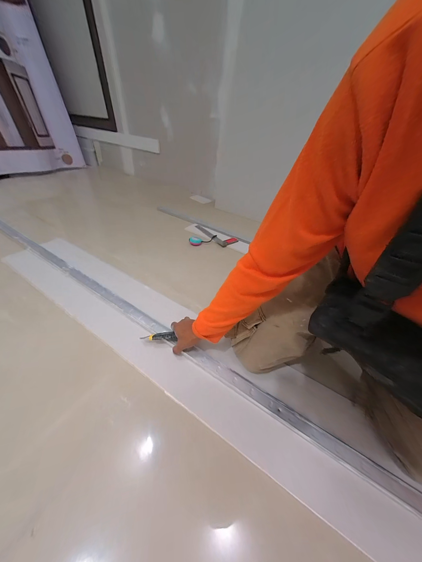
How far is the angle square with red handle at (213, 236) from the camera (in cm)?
115.3
